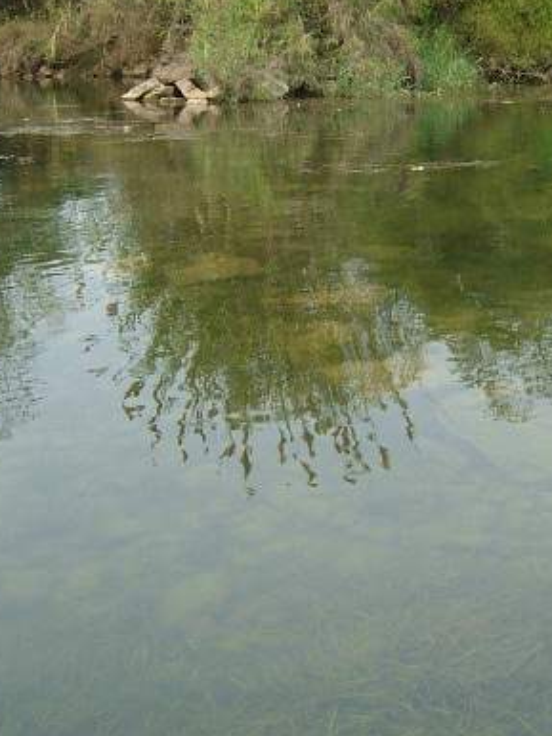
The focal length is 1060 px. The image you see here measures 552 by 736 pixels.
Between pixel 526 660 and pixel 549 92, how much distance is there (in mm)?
17093

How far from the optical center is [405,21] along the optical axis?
17999 mm

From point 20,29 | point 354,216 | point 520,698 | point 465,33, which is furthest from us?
point 20,29

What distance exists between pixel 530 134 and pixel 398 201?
4.71 meters

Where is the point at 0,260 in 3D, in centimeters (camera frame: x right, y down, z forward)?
(-138, -54, 532)

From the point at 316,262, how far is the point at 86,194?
116 inches

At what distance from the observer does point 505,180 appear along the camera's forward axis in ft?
24.6

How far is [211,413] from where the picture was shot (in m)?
3.15

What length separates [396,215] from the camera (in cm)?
620

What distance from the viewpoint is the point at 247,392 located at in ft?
10.8

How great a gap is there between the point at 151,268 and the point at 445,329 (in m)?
1.69

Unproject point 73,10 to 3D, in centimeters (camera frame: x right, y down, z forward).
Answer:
(-450, -794, 2327)

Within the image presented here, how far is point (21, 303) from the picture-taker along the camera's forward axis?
4.49 m

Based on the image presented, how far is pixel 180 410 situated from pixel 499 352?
3.77ft

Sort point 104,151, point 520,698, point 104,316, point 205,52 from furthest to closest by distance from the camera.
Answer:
point 205,52
point 104,151
point 104,316
point 520,698

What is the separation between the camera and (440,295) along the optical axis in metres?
4.37

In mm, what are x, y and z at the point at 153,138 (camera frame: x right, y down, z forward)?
(-1266, -2374, 10880)

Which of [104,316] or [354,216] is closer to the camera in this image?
[104,316]

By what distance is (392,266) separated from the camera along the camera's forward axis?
193 inches

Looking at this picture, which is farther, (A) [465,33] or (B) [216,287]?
(A) [465,33]

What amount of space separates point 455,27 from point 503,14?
927mm

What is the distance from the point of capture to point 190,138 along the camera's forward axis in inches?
429

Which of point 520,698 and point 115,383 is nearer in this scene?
point 520,698
